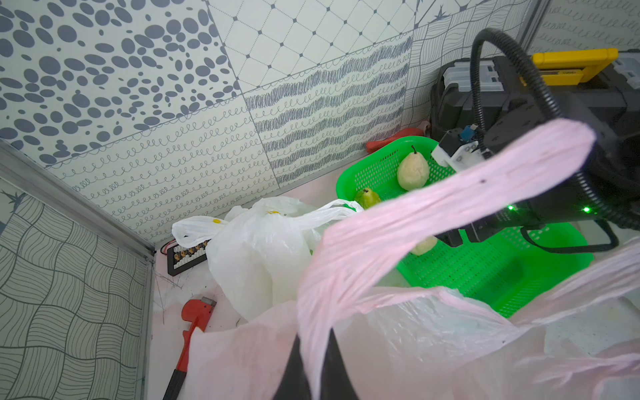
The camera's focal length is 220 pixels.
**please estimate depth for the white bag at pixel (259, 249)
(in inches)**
12.6 in

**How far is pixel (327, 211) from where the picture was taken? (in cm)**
35.1 cm

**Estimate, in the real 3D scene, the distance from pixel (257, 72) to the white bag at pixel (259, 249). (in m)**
0.324 m

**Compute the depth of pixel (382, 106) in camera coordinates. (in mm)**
619 mm

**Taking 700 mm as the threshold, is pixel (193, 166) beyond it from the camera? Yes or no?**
No

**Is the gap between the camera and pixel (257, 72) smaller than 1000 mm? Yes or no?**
Yes

